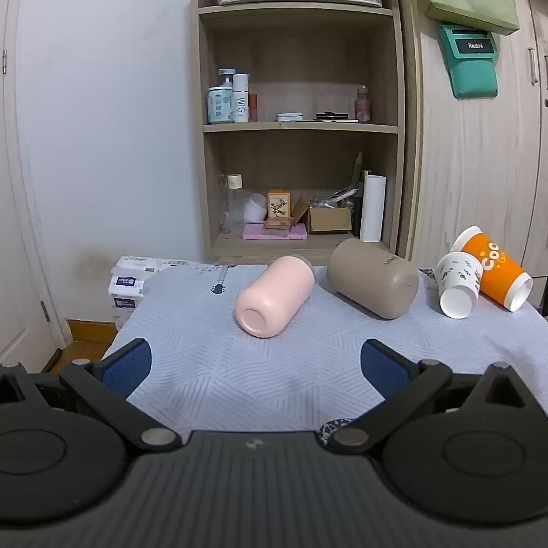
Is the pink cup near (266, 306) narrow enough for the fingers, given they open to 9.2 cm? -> Yes
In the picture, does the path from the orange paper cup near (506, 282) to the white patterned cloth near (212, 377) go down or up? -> Down
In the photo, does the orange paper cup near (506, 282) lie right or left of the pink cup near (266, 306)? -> Right
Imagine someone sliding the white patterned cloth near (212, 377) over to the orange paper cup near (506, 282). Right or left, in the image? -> Right
